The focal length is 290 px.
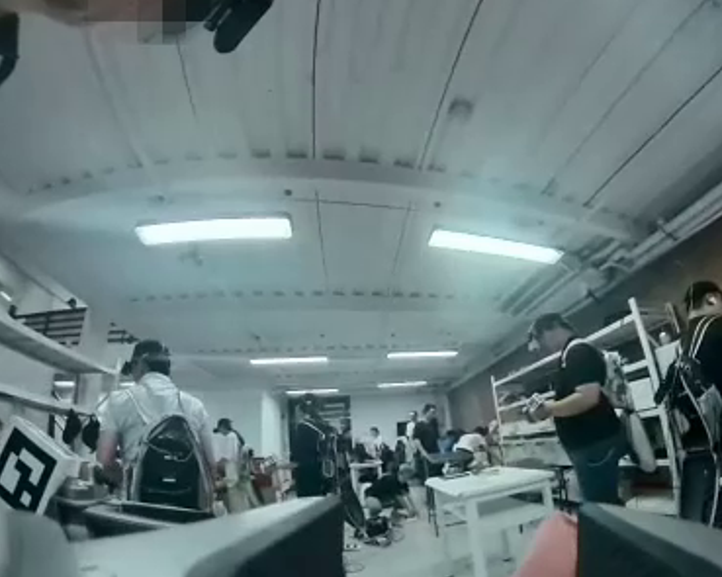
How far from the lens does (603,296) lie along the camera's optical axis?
2.691 metres

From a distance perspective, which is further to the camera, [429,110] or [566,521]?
[429,110]

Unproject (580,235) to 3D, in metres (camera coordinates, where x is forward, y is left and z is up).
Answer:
(2.430, -2.093, 0.643)

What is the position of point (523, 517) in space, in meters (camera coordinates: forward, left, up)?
(1.113, -0.816, -1.243)

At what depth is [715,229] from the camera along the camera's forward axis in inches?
54.63

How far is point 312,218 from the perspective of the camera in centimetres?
258.3

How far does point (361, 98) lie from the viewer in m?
1.676

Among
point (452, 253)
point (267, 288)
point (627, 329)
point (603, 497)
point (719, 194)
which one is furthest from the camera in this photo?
point (267, 288)

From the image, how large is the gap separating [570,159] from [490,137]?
642 mm

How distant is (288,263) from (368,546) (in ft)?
9.881

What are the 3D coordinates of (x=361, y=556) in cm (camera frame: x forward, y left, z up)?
(211.1, 19.2, -243.8)

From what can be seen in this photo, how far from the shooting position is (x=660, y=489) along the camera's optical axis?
1.243 m

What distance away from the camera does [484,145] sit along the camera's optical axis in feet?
6.047

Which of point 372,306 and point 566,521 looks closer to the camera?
point 566,521

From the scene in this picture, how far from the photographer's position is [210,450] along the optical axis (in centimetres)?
132.9

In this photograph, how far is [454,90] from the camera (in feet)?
5.114

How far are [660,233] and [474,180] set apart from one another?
1710 millimetres

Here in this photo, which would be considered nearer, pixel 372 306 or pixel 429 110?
pixel 429 110

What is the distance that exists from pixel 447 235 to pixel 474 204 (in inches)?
12.11

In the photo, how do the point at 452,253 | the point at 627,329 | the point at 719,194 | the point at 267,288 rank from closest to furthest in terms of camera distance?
the point at 719,194 → the point at 627,329 → the point at 452,253 → the point at 267,288

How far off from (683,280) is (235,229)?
372.2cm

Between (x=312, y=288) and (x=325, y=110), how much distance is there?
216.4cm

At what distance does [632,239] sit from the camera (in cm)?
204.0
